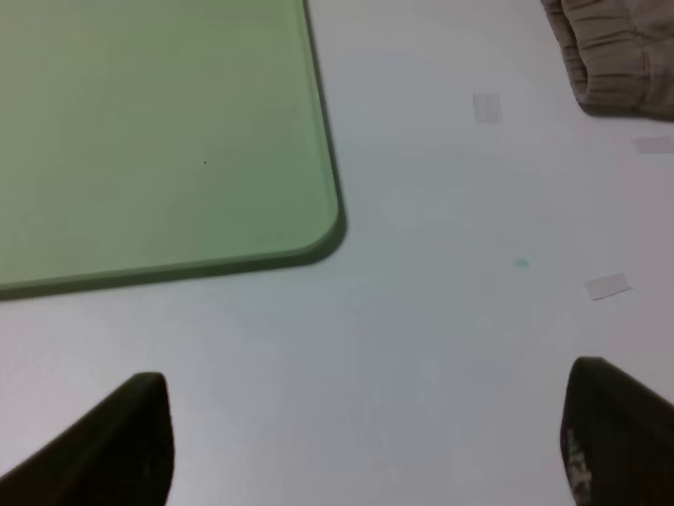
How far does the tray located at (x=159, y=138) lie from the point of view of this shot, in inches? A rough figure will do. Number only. 18
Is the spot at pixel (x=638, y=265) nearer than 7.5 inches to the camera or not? No
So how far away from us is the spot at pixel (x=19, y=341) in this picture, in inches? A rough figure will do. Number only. 15
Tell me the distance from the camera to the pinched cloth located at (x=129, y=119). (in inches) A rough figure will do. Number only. Not in this picture
